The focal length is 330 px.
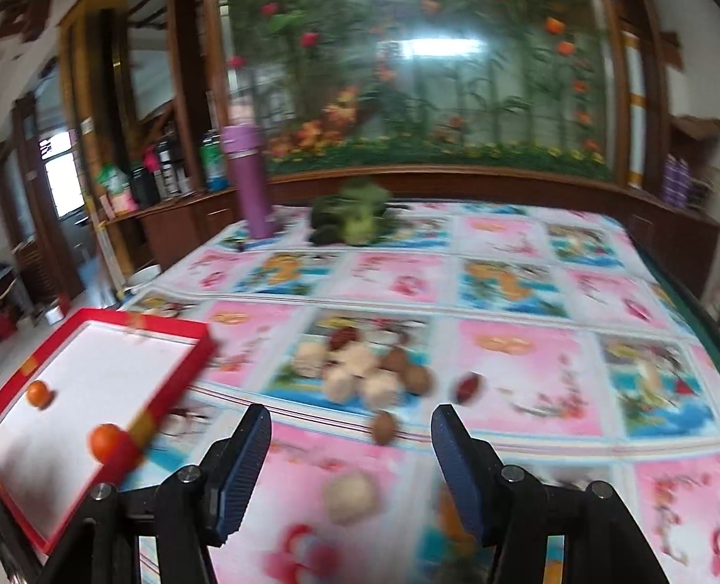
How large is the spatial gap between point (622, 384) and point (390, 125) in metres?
1.343

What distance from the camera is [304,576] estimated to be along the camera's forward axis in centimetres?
11.9

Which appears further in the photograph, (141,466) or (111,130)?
(111,130)

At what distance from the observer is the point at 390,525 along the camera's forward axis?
14.4 centimetres

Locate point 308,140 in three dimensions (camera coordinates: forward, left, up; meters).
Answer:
(1.323, 0.222, 0.681)

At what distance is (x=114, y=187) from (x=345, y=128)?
1.414 meters

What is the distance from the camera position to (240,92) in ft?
4.230

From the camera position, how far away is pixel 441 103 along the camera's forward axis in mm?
1174

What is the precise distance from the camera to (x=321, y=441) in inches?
7.94

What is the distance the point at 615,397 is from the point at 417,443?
0.568 feet

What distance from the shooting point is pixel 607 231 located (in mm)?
456

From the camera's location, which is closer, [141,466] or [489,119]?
[141,466]

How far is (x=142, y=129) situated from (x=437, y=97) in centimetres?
194.1

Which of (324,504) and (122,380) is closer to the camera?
(324,504)

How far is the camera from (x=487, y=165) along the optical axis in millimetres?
1207

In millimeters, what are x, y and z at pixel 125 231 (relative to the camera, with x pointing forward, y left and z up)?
(1736, 1553, 450)

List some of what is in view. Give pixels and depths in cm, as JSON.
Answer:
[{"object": "red tray", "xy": [171, 391], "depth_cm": 23.1}, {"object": "pale fruit", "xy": [352, 496], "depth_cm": 16.0}]

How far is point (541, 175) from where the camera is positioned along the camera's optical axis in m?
1.113
